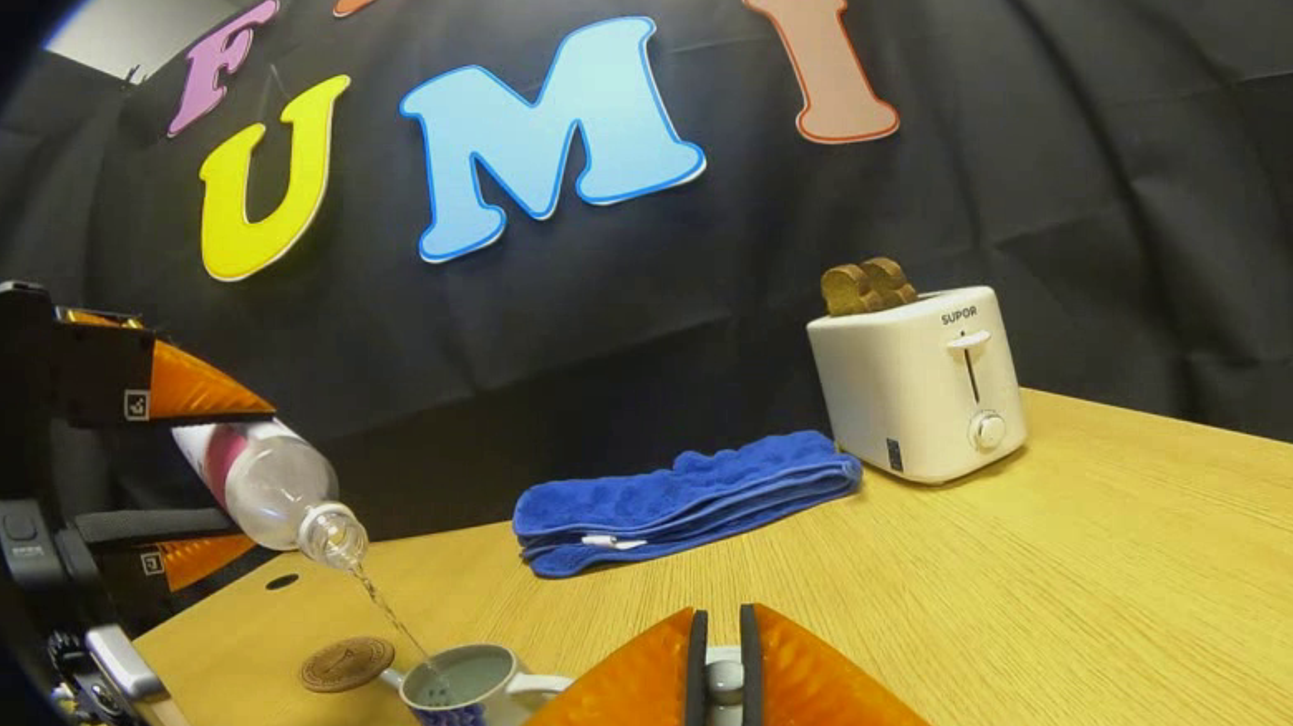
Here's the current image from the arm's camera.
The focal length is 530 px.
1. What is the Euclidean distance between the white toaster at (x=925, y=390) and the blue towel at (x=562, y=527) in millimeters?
approx. 345 mm
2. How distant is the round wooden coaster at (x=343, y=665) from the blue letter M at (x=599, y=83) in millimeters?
approx. 760 mm
